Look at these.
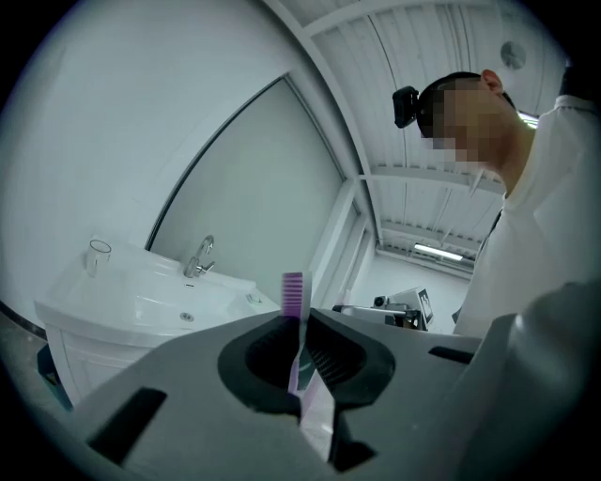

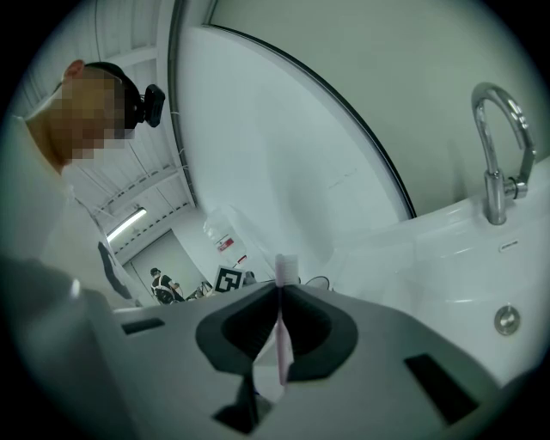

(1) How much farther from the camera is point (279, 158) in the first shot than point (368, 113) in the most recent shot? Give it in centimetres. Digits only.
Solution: 83.0
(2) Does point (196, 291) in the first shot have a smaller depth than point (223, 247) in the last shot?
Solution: Yes
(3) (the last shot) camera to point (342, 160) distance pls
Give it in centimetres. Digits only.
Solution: 33.3
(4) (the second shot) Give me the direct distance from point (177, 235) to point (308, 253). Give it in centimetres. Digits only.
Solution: 406.6
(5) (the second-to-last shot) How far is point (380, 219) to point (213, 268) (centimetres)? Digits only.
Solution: 360.3
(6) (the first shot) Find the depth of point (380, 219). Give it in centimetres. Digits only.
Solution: 326.5
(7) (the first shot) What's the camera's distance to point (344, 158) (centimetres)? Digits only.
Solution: 172.6
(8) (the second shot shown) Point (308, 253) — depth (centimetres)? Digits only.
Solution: 73.6
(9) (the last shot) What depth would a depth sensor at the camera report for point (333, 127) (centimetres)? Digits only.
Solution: 29.6
